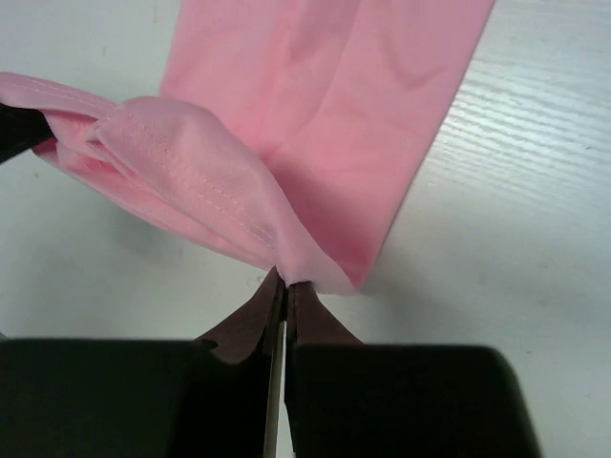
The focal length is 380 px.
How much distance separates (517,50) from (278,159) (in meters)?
0.159

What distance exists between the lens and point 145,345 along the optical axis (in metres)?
0.034

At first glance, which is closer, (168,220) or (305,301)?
(305,301)

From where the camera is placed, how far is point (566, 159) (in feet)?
0.658

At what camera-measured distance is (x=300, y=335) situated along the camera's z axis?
80mm

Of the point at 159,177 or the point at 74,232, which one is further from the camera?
the point at 74,232

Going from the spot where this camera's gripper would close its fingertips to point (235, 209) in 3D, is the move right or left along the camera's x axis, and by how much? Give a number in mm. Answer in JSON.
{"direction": "left", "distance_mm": 21}

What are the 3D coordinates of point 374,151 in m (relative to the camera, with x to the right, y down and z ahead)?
(0.045, -0.054, 0.242)

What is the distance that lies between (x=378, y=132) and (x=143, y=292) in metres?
0.250

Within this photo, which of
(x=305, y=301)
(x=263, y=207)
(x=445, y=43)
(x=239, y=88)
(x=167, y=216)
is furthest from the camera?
(x=239, y=88)

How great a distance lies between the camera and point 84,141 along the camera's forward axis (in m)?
0.177

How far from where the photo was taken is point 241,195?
0.139 metres

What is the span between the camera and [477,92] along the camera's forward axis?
21.4 centimetres

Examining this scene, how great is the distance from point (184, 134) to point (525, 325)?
213mm

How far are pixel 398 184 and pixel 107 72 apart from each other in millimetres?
274

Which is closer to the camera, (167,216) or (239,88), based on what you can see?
(167,216)

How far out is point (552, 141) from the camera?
0.202 m

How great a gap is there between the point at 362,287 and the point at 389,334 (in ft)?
0.118

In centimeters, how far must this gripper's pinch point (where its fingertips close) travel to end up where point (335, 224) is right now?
11.5

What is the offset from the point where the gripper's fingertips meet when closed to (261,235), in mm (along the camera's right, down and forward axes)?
(-10, -16, -10)

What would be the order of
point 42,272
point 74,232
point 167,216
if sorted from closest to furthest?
point 167,216
point 74,232
point 42,272

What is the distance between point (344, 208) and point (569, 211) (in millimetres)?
130

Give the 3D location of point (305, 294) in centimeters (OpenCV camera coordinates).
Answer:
(0.0, 1.8, 11.1)

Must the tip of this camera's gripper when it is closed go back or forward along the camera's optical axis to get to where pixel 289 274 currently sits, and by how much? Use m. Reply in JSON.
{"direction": "back", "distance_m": 0.023}

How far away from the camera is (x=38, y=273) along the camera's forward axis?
40.0 cm

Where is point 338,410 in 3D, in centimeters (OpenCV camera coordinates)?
(0.3, 1.4, 3.0)

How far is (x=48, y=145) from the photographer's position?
196 mm
